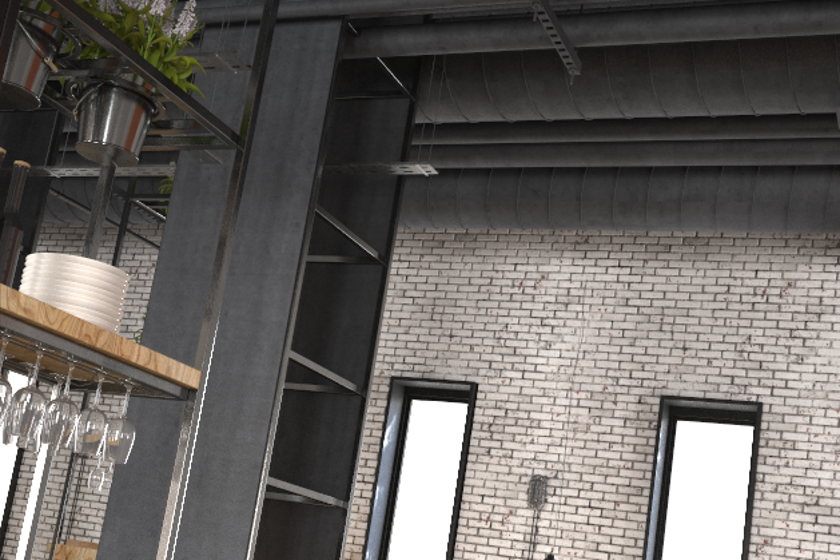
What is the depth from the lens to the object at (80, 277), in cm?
387.7
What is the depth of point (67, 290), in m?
3.846
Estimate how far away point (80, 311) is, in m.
3.839
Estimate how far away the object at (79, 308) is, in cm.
385.4
